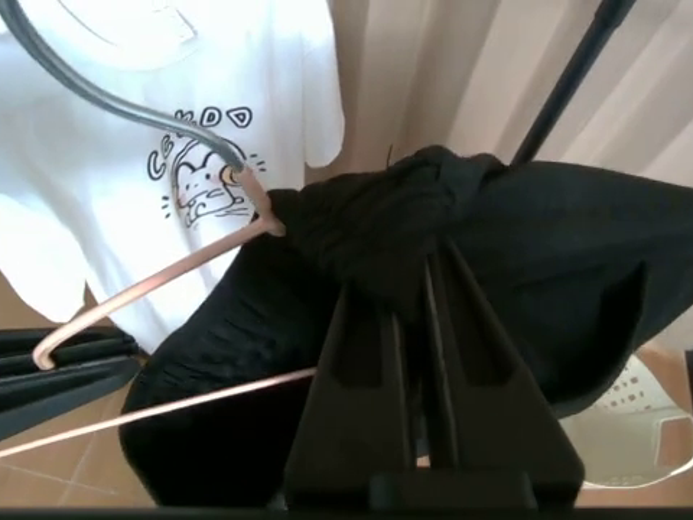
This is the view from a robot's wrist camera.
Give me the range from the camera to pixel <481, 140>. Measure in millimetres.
1003 millimetres
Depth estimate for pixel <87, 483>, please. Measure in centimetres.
107.8 centimetres
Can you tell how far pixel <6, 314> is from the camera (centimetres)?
113.3 centimetres
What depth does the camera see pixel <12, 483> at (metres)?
1.054 metres
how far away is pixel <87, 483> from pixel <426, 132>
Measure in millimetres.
1104 millimetres
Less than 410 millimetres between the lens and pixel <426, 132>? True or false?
false
